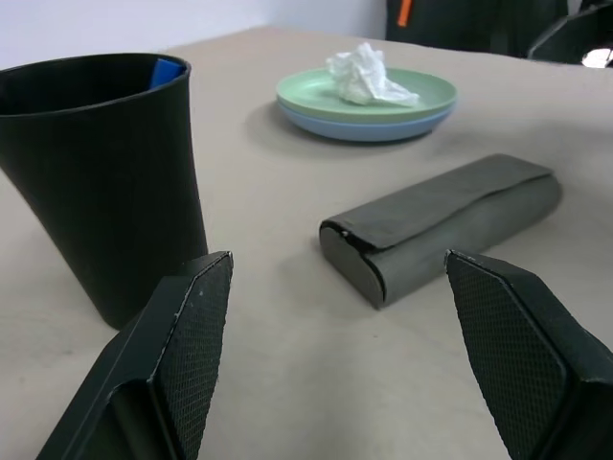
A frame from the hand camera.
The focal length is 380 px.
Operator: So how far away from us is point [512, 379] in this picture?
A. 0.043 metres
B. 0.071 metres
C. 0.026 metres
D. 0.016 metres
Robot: B
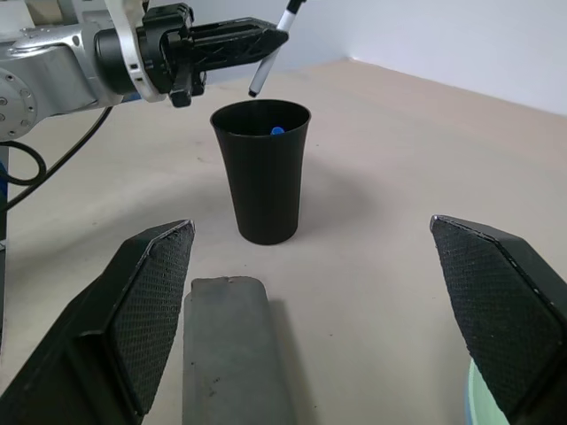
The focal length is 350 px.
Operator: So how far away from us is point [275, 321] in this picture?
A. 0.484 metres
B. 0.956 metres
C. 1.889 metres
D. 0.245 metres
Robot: D
